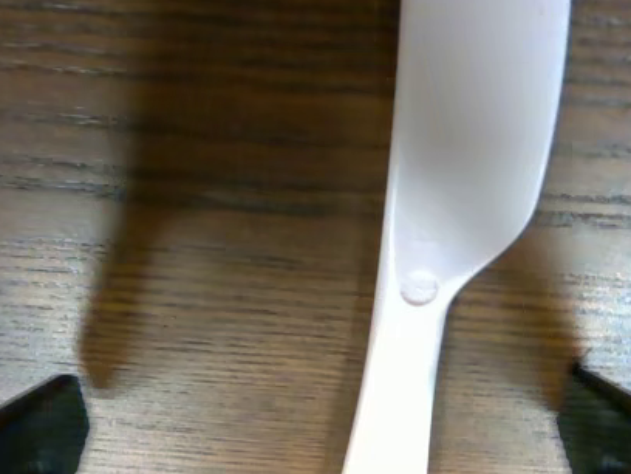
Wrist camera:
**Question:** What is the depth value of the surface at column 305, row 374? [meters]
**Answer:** Approximately 0.097 m.

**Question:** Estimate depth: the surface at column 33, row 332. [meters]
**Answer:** Its depth is about 0.095 m.

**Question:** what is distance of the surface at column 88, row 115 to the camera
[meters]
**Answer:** Approximately 0.074 m.

